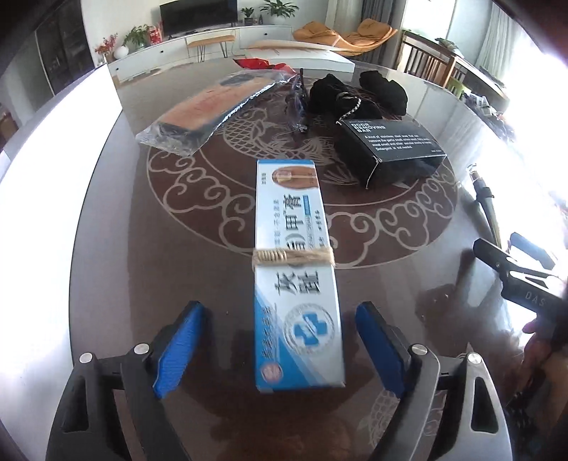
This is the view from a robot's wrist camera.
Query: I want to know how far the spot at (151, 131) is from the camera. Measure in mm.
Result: Approximately 188 mm.
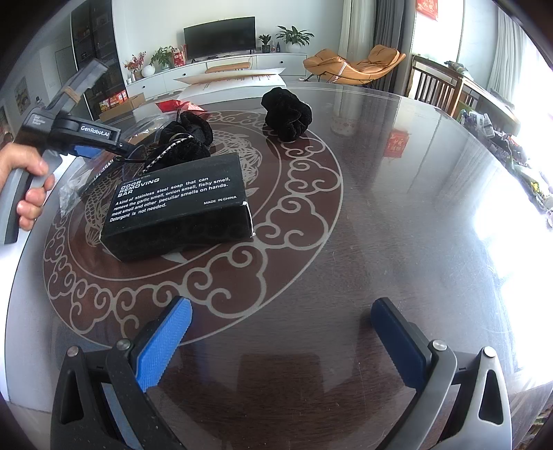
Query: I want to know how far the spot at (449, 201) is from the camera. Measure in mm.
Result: Approximately 148 mm.
